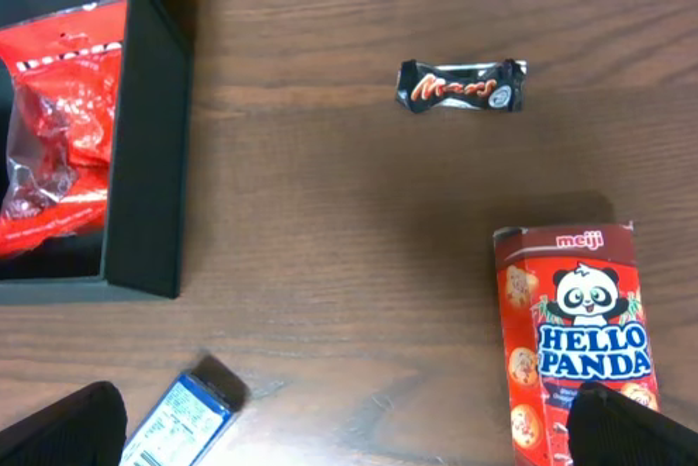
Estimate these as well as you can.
How far ahead of your fingertips is the red Hello Panda box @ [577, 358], counting only the way the gripper faces in inches? A rough figure will do. Return JSON. Answer: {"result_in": 5}
Should you shift left or right to be lined up with the red Hello Panda box? Return JSON. Answer: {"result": "right"}
